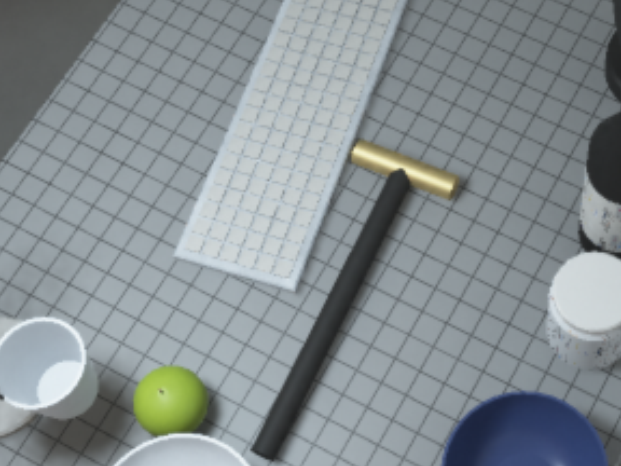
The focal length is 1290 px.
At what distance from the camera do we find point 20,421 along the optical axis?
127.4cm

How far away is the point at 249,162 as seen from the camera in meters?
1.346

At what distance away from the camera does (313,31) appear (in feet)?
4.597

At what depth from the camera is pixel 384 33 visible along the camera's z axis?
138.8 cm

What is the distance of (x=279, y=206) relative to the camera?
132.5cm

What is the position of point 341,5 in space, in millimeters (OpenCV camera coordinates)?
(34, -248, 1410)

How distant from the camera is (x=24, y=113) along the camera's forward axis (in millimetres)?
2455

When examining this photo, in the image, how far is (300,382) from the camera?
4.060 feet

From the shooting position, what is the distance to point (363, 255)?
4.196 ft

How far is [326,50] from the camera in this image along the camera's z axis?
4.548 ft
